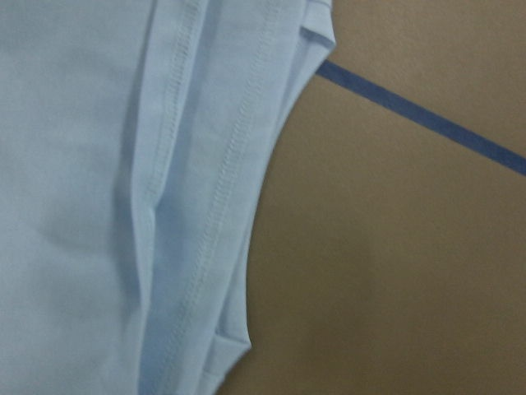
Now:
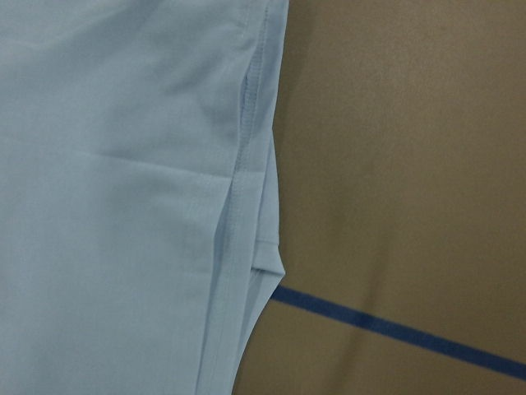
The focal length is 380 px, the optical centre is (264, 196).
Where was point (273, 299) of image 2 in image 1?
[321, 72]
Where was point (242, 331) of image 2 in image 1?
[285, 99]
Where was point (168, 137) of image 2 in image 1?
out of view
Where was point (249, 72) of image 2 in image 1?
out of view
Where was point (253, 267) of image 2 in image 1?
[303, 31]
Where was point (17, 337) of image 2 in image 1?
[14, 65]
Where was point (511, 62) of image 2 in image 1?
out of view
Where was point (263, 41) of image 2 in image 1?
out of view
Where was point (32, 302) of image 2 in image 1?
[37, 27]
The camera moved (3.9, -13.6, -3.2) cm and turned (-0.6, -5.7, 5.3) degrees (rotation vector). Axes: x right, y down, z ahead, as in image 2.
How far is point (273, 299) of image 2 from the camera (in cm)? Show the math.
In image 1: (321, 72)
Lens distortion: small
Without the rotation = (321, 72) rotated by (0.6, 5.7, -5.3) degrees = (348, 59)
Disparity in y = 59 - 299 = -240 px
Pixels from centre = 59 - 196 = -137 px
Depth = (focal length · move down - pixels from centre · move ahead) / disparity = (380 · (-13.6) - (-137) · (-3.2)) / (-240) = (-5168 - 438.4) / (-240) = -5606.4 / (-240) = 23.4 cm
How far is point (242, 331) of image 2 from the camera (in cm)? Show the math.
In image 1: (285, 99)
Lens distortion: small
Without the rotation = (285, 99) rotated by (0.6, 5.7, -5.3) degrees = (314, 91)
Disparity in y = 91 - 331 = -240 px
Pixels from centre = 91 - 196 = -105 px
Depth = (focal length · move down - pixels from centre · move ahead) / disparity = (380 · (-13.6) - (-105) · (-3.2)) / (-240) = (-5168 - 336) / (-240) = -5504 / (-240) = 22.9 cm
